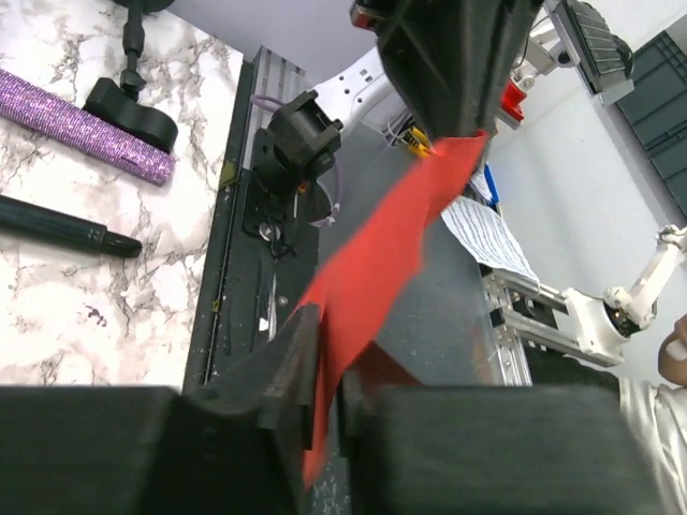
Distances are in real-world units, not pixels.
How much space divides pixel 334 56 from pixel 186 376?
62.4 centimetres

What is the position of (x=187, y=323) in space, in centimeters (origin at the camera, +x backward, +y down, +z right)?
(-44.2, 6.4, -16.8)

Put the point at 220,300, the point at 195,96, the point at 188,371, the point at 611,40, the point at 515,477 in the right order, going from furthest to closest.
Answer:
the point at 611,40, the point at 195,96, the point at 220,300, the point at 188,371, the point at 515,477

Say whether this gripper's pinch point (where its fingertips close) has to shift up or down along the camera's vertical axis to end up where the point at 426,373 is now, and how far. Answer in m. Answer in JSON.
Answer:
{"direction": "down", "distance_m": 0.146}

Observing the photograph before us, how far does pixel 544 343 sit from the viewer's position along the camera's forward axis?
2.743 ft

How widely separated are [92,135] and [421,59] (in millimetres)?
383

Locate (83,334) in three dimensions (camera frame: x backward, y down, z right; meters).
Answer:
(-0.379, 0.065, -0.240)

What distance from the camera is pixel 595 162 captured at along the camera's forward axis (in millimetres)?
2276

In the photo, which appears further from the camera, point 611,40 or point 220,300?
point 611,40

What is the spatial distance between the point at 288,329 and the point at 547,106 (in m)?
3.020

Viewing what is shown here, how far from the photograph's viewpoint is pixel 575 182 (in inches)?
92.18

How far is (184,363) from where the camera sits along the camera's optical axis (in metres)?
0.421

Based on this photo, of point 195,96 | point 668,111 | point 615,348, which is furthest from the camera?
point 668,111

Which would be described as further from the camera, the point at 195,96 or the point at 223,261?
the point at 195,96

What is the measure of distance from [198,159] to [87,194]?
151mm

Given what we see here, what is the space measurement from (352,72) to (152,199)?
27.8 centimetres

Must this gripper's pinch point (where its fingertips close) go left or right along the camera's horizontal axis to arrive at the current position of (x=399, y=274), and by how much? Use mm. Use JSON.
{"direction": "right", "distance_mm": 19}

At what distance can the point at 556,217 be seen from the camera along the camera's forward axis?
7.798 feet

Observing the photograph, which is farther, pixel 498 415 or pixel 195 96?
pixel 195 96

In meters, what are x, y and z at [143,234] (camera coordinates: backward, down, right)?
(-0.458, -0.031, -0.223)

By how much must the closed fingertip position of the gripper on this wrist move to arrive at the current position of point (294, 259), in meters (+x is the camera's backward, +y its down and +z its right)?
(-0.420, -0.024, -0.064)

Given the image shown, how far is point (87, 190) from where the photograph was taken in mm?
443

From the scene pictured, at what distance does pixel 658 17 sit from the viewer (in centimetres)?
206.7

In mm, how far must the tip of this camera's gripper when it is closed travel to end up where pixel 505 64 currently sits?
140

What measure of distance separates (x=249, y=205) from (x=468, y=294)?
440mm

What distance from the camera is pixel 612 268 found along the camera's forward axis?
2.037m

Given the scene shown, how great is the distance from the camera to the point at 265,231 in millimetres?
558
